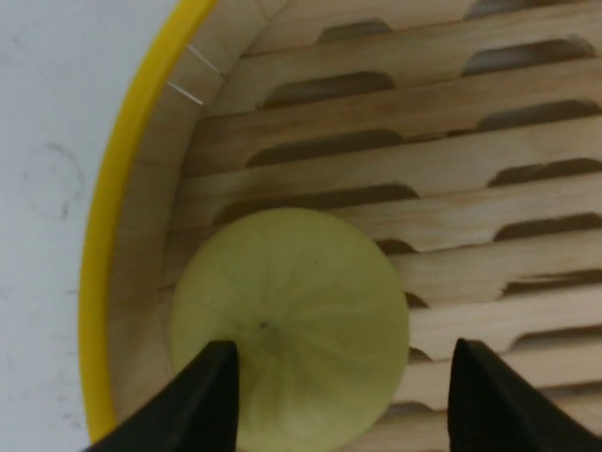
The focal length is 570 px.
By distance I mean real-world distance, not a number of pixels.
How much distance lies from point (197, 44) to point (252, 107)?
1.00 inches

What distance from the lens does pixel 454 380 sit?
0.363 feet

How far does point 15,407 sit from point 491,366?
0.158 metres

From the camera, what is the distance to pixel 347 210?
0.145 metres

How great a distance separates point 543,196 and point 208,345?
0.090 meters

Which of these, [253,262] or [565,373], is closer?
[253,262]

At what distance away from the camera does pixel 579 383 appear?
141mm

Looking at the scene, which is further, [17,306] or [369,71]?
[17,306]

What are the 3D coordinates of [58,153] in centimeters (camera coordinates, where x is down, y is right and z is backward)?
(-2.3, -7.8, -18.6)

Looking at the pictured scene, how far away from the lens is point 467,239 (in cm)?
14.2

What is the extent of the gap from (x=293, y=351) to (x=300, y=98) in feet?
0.216

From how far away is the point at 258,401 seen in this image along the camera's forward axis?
11.7 cm

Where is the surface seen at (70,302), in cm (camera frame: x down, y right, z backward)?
(2.5, -7.4, -18.6)

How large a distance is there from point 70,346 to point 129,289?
72 millimetres

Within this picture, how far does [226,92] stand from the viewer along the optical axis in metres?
0.148

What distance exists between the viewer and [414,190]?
14.3 cm

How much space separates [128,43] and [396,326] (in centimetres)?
12.6

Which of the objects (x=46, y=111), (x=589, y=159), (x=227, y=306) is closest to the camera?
(x=227, y=306)

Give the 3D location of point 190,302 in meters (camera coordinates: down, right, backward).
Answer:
(0.016, -0.024, -0.121)

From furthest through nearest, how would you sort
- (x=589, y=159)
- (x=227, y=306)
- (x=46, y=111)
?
(x=46, y=111) > (x=589, y=159) > (x=227, y=306)

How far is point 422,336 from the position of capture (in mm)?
144

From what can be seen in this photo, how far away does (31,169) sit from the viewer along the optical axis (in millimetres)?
187

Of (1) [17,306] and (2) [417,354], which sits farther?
(1) [17,306]
